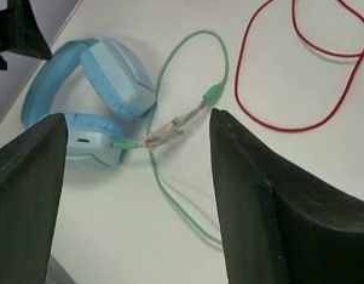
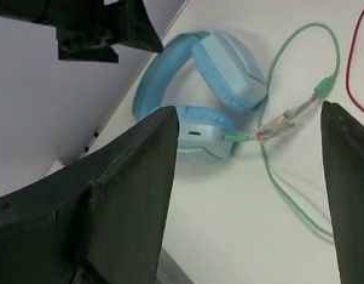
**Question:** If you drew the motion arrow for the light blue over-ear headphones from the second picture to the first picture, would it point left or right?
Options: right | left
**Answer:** left

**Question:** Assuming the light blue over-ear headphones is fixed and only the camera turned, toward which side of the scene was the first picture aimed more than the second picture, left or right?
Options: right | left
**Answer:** right

